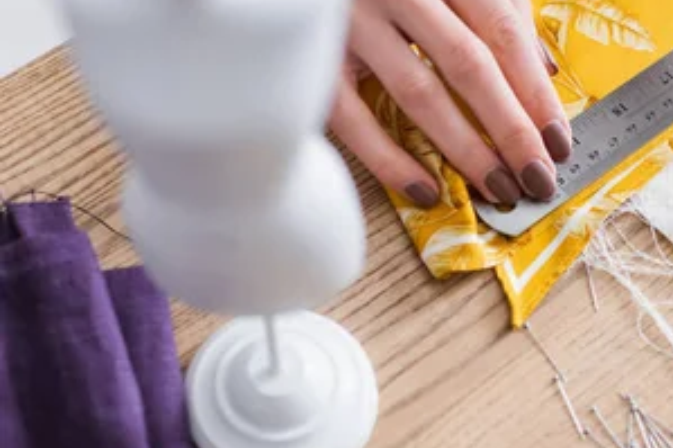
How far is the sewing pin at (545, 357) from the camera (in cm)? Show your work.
Edge pixels: (523, 324), (564, 383)
Real span ~ 3.2 cm
Apparent span = sqrt((564 - 523)**2 + (383 - 324)**2) = 72 px
Focal length ~ 1140 px
Depth = focal length * real span / apparent span = 1140 * 3.2 / 72 = 50.7 cm
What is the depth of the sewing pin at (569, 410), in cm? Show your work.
Edge pixels: (555, 376), (584, 438)
Real span ~ 3.0 cm
Apparent span = sqrt((584 - 555)**2 + (438 - 376)**2) = 68 px
Depth = focal length * real span / apparent span = 1140 * 3.0 / 68 = 50.3 cm
